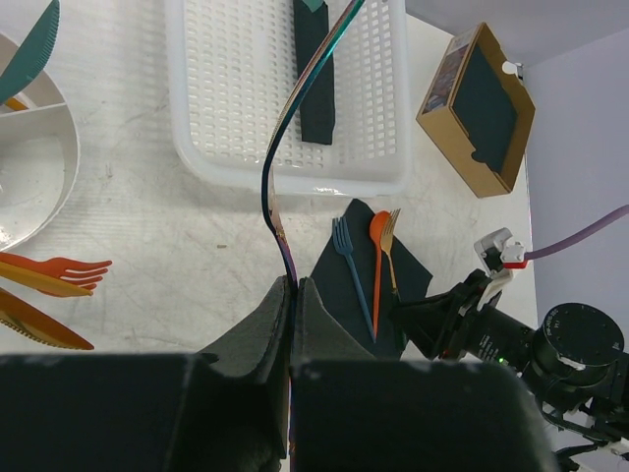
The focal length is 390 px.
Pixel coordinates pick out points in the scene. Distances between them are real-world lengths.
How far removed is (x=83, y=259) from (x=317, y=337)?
1.018ft

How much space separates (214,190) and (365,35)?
26.0 cm

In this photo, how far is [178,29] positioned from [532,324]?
84.8 cm

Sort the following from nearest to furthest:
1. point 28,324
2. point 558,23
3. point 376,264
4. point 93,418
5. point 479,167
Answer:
point 93,418, point 28,324, point 376,264, point 479,167, point 558,23

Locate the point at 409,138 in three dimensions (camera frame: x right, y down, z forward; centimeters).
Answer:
(10.9, -11.5, 43.4)

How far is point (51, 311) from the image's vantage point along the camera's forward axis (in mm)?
312

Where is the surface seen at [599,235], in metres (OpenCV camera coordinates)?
(0.593, -0.010, 0.791)

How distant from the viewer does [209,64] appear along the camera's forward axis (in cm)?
39.9

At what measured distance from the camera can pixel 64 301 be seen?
0.318 m

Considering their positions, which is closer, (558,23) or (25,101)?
(25,101)

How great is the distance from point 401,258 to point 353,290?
10.6cm

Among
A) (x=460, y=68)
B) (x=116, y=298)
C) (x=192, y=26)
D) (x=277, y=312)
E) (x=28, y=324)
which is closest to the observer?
(x=277, y=312)

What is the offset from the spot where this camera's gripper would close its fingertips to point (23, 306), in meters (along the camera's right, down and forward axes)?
(-0.146, 0.017, 0.049)

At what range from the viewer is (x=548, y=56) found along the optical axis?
2.763 ft

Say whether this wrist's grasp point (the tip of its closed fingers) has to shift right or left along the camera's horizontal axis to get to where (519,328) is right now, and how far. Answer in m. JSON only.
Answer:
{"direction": "right", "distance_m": 0.214}

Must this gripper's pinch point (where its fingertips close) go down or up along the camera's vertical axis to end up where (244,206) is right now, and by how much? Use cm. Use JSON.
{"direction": "up", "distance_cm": 5.3}

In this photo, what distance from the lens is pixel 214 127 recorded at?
0.400 meters

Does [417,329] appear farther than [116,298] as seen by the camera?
Yes

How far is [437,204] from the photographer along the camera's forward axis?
633mm

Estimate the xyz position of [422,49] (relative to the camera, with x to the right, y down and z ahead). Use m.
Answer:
(0.180, -0.314, 0.631)

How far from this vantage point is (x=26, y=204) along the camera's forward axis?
304 mm

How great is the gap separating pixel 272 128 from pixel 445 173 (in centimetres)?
34.3

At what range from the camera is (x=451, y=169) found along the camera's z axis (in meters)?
0.663

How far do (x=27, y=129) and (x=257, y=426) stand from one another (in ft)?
0.994

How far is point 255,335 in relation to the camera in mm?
89

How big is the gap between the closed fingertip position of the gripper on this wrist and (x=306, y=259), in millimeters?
319

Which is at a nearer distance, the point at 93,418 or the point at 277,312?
the point at 93,418
